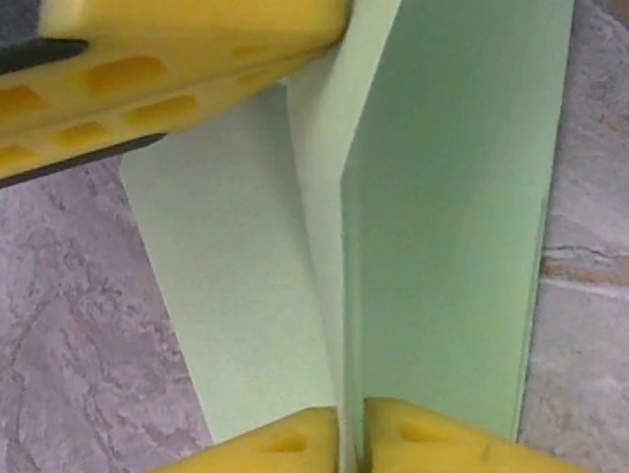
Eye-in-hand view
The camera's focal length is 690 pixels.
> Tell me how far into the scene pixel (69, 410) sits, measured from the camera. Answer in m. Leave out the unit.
0.15
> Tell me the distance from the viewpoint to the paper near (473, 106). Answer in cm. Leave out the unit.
10
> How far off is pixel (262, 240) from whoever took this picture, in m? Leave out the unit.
0.12
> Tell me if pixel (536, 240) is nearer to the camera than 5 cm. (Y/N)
N.
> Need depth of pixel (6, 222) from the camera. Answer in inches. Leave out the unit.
7
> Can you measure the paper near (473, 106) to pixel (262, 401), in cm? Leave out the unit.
6
